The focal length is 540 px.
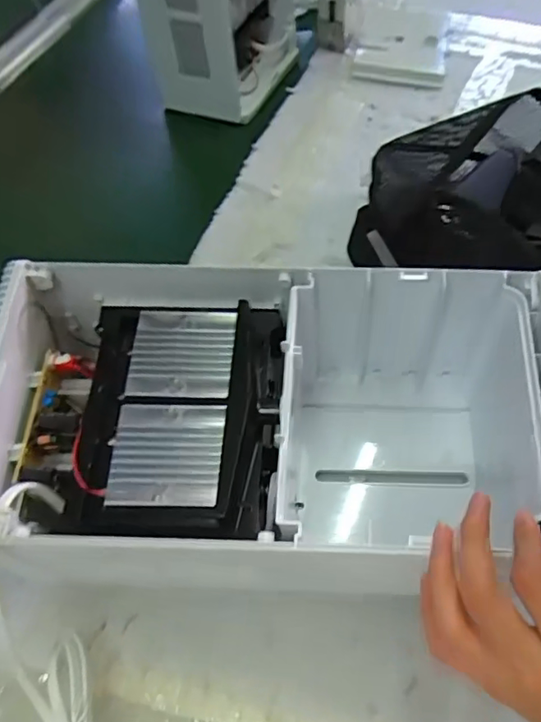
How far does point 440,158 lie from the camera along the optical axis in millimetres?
672

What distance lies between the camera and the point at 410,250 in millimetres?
569

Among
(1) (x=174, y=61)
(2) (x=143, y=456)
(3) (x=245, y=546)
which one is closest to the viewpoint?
(3) (x=245, y=546)

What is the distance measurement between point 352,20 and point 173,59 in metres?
0.32

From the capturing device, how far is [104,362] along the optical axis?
40.7 cm

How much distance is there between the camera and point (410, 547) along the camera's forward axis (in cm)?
26.3

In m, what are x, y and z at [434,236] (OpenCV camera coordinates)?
(0.169, -0.113, 0.570)

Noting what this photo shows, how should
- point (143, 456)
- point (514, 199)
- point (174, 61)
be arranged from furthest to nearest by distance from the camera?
point (174, 61), point (514, 199), point (143, 456)

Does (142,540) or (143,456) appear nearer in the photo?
(142,540)

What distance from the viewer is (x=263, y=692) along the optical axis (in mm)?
333

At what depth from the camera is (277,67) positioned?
3.426 ft

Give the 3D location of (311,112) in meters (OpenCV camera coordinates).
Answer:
(0.065, -0.321, 0.845)

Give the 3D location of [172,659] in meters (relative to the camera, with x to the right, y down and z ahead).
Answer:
(-0.070, 0.216, 0.353)

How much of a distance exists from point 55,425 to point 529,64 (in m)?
0.98

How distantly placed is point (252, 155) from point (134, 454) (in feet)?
1.65

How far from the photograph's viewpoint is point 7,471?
0.35 m

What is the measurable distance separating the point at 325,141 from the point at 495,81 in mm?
355

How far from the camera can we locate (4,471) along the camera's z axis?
13.72 inches

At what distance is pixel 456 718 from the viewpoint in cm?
30.2

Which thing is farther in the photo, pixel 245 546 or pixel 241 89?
pixel 241 89

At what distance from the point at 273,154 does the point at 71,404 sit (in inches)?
18.44

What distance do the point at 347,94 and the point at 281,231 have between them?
37.8cm
